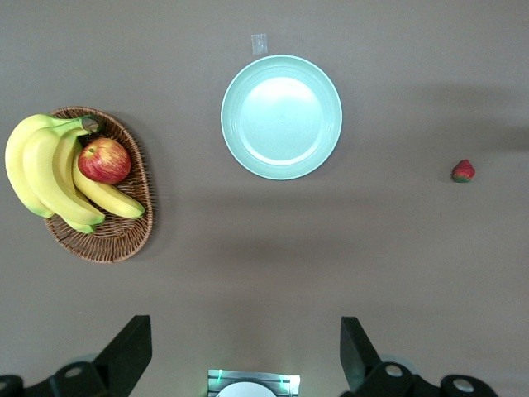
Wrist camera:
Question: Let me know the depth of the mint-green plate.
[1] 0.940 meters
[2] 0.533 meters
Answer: 2

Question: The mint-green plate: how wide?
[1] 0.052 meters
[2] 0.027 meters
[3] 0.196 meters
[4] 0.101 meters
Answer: 3

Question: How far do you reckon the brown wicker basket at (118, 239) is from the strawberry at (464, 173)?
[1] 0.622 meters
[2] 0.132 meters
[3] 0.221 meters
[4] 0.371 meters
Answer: 1

